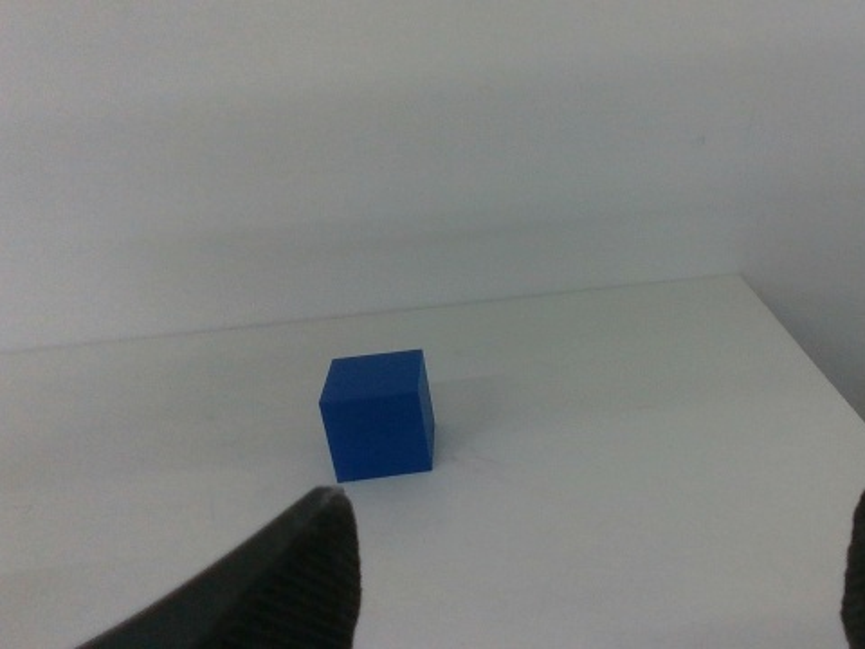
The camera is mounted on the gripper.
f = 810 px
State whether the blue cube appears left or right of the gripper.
left
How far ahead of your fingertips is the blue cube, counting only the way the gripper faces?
289 mm
